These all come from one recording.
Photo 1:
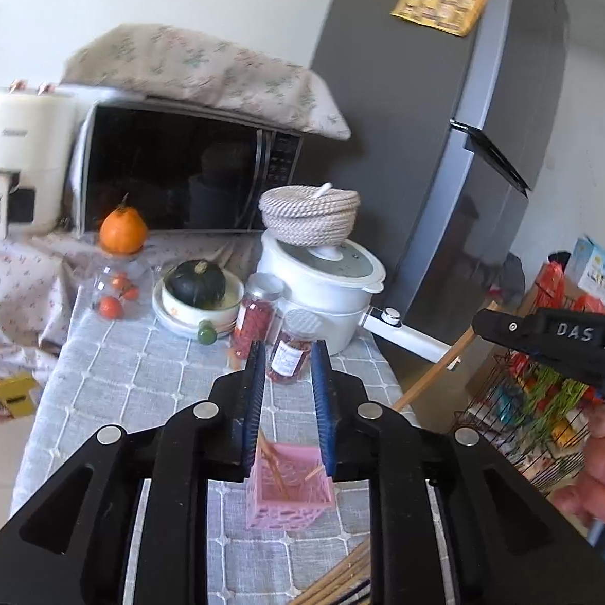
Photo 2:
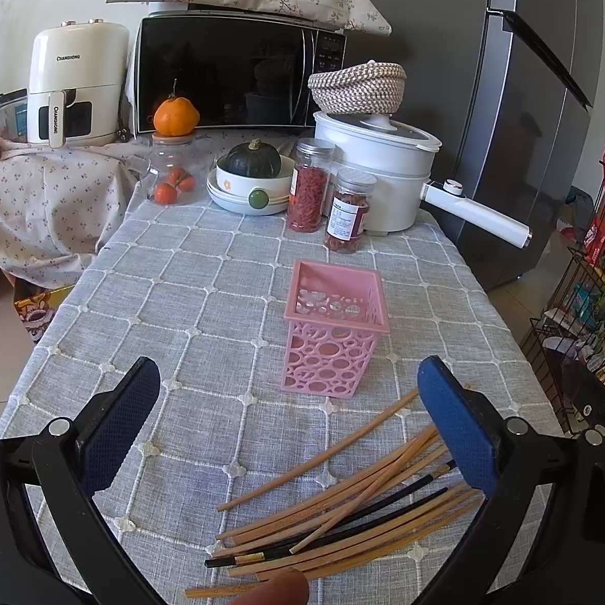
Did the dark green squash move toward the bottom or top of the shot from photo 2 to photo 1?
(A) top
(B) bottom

B

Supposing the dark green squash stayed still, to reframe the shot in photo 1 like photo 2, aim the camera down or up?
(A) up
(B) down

B

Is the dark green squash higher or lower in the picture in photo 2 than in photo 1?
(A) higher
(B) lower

A

